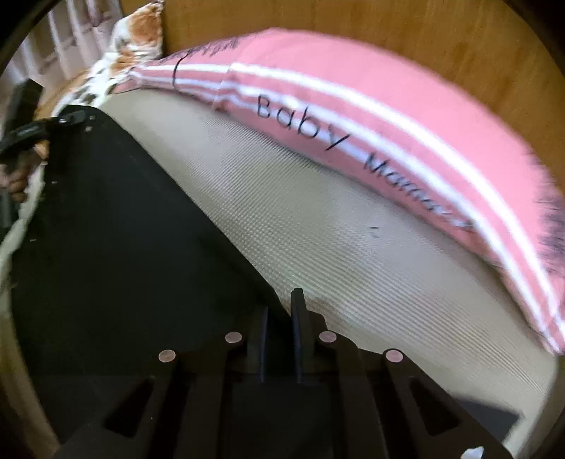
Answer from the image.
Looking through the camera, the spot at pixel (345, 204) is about 18cm away.
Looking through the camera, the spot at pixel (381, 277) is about 15cm away.
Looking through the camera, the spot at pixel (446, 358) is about 12cm away.
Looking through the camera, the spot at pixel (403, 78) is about 12cm away.
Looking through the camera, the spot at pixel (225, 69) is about 18cm away.
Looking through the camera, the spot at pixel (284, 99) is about 16cm away.
